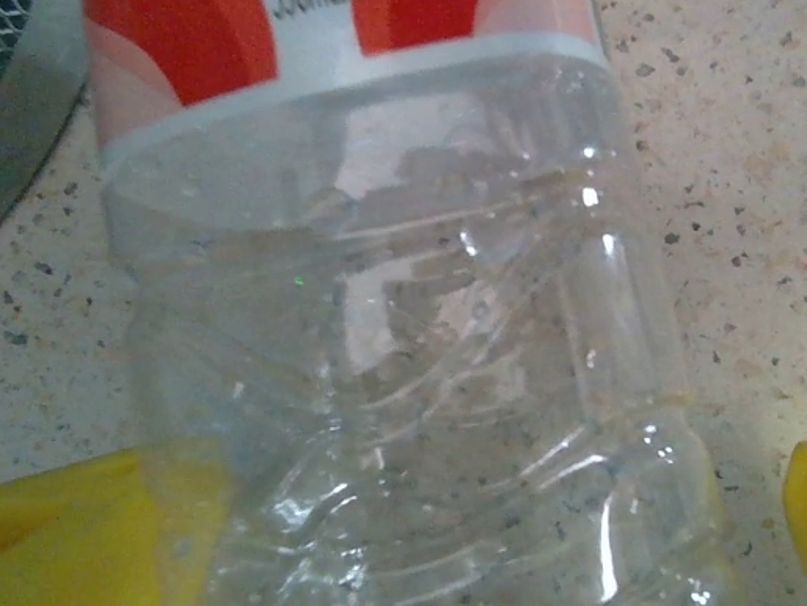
distance from fingertips to the bottle at (x=404, y=328)? approximately 1.1 in
